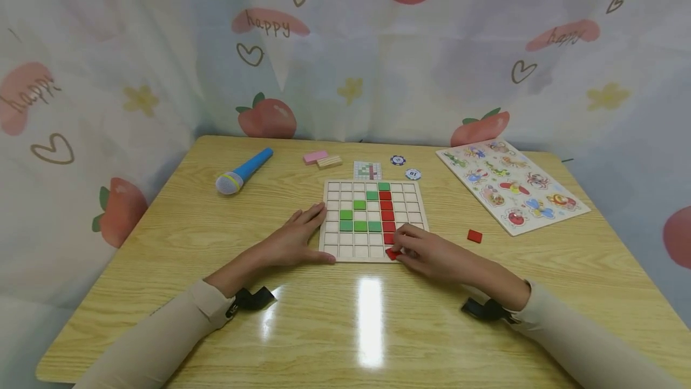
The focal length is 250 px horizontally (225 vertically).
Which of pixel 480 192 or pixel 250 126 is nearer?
pixel 480 192

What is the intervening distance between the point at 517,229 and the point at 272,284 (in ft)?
1.65

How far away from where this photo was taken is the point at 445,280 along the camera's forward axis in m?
0.39

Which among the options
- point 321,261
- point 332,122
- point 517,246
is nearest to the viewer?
point 321,261

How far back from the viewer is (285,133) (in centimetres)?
73.3

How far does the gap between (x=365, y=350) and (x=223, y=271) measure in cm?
24.9

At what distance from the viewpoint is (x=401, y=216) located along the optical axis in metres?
0.53

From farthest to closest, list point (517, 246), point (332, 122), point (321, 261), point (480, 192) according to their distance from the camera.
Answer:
point (332, 122) > point (480, 192) > point (517, 246) > point (321, 261)

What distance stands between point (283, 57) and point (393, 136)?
34.3 cm

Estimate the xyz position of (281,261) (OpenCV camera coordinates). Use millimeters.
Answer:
(-101, 123, 409)

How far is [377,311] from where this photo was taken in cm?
41.0

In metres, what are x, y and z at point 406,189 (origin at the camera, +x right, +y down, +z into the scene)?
(0.147, -0.012, 0.585)

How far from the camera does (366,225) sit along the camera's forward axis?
0.52m

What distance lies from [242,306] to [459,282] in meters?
0.34

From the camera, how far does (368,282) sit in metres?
0.44

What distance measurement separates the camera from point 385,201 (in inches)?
22.03

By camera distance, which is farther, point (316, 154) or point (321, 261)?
point (316, 154)

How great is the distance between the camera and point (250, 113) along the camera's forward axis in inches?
26.06

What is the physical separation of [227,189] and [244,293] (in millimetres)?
253

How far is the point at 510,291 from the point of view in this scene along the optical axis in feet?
1.15

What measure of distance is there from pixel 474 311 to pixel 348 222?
274 mm

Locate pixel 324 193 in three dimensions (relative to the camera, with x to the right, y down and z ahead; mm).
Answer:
(-43, -2, 571)
